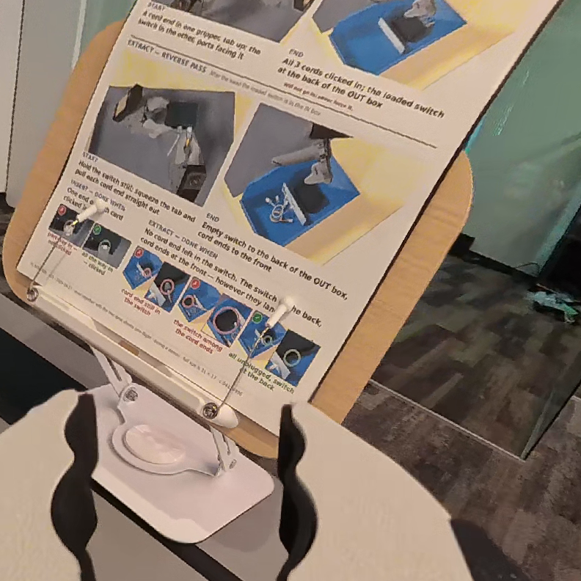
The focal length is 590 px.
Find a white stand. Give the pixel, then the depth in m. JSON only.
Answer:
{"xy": [196, 494], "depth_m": 0.522}

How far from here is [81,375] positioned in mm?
653

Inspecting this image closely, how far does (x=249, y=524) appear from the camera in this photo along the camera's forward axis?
1.683 feet

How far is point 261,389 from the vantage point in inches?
16.21

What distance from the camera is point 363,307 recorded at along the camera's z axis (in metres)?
0.412

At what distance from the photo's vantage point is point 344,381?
404 mm

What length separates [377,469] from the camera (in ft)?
0.334

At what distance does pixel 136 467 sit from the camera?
52.3 cm

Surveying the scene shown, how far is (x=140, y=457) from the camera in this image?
20.94 inches
